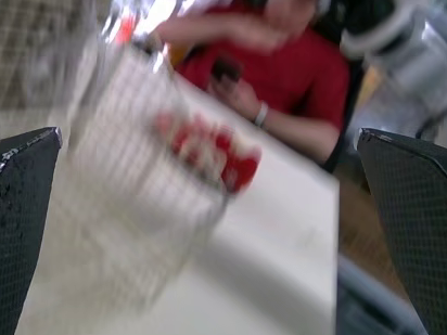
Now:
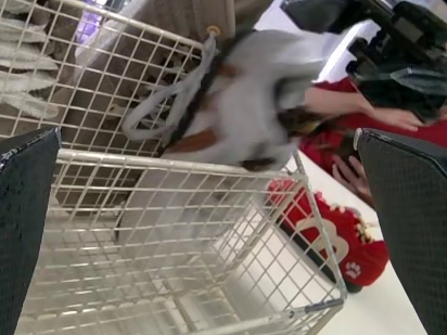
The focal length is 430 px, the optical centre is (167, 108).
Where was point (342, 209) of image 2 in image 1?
[219, 125]
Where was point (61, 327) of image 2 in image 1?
out of view
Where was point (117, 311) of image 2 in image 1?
hidden
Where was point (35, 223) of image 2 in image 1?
on the gripper
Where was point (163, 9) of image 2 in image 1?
out of view
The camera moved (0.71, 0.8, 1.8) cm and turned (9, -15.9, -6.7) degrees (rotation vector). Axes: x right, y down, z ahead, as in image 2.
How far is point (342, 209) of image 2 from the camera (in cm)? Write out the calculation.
Same point in image 1: (219, 125)
Lens distortion: small
Without the rotation = (219, 125) rotated by (-9, 15.9, 6.7) degrees = (343, 212)
Shift in y = 212 - 209 = 3 px, too small to triangulate
Depth: about 48.0 cm
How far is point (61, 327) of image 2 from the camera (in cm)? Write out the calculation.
Same point in image 1: out of view, so can't triangulate
Depth: about 25.3 cm
